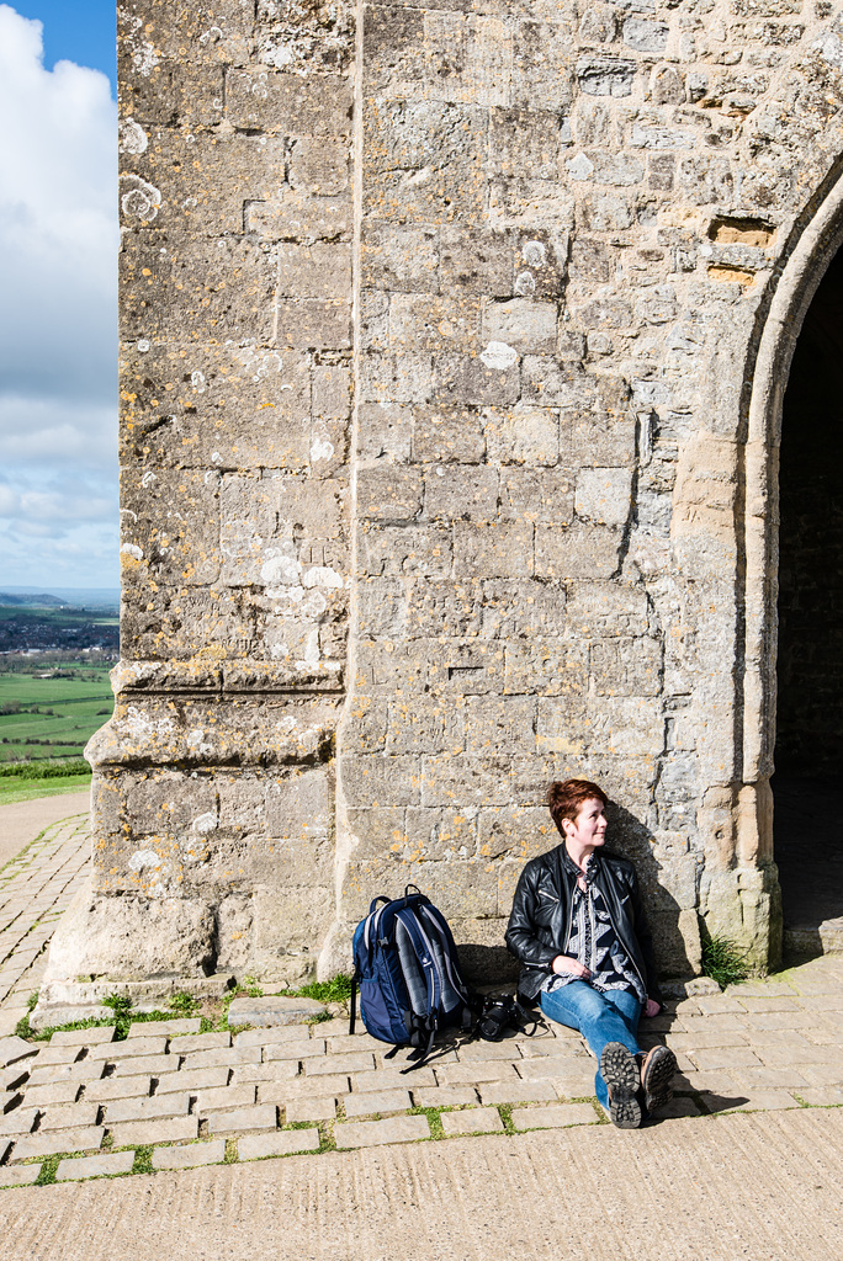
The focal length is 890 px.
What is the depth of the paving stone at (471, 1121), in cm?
280.9
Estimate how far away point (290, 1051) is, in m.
3.254
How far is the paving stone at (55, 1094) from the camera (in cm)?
299.6
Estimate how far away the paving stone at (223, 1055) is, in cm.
321.5
